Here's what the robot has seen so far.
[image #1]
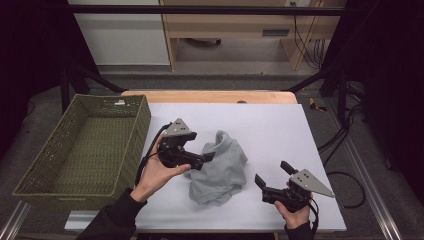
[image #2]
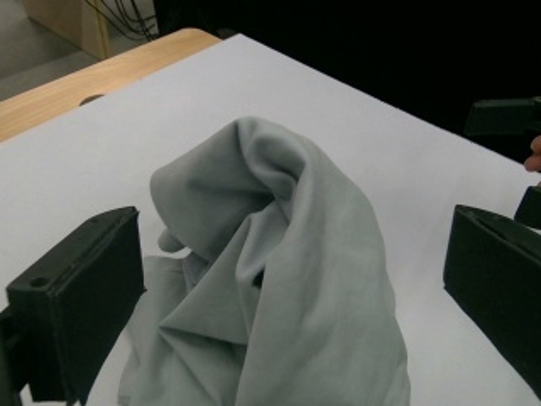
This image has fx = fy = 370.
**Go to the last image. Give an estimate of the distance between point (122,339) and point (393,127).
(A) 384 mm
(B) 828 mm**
A

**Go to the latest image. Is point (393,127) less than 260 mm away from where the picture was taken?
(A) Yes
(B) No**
B

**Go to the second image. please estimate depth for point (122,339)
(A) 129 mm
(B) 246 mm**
B

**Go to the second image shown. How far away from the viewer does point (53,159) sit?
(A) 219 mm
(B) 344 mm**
B

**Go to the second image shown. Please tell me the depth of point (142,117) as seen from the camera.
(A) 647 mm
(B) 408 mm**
B

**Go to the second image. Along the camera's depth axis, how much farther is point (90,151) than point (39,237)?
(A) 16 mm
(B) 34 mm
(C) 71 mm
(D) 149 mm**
C

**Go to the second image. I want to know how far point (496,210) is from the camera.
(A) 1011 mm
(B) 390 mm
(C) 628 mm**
B

